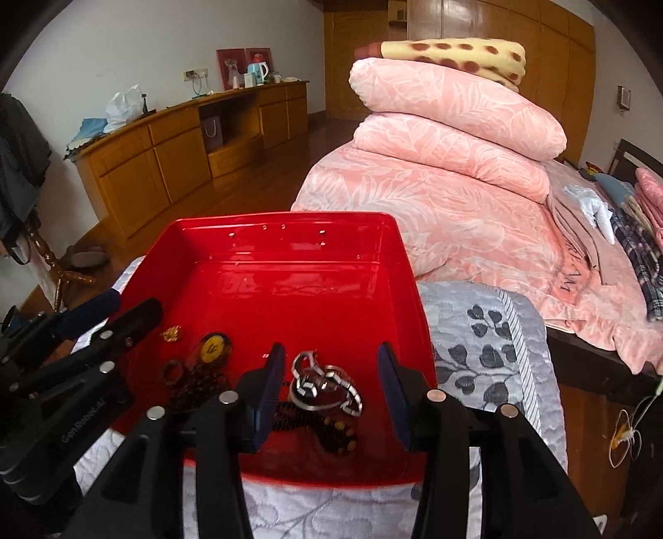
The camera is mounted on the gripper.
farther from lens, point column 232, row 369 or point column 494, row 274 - Point column 494, row 274.
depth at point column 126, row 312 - 10.0 centimetres.
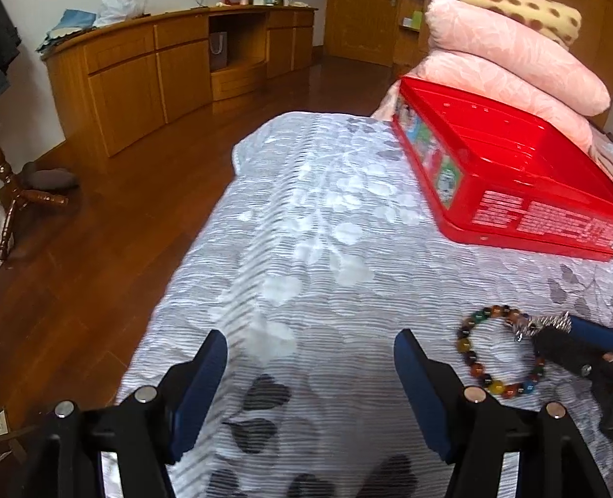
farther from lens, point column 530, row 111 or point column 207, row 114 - Point column 207, row 114.
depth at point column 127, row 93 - 104.2 centimetres.
